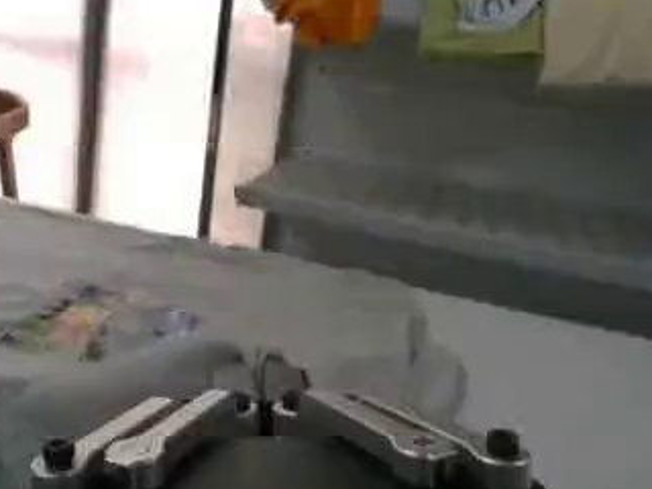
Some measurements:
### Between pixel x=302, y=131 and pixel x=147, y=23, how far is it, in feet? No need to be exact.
2

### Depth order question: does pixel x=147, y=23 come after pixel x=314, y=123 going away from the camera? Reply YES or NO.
YES.

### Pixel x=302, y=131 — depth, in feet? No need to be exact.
5

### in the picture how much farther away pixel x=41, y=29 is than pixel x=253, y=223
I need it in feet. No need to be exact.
1

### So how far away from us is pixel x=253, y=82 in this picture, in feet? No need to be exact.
5

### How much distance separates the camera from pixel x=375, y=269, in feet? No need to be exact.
5

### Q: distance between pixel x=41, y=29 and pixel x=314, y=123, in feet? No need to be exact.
3

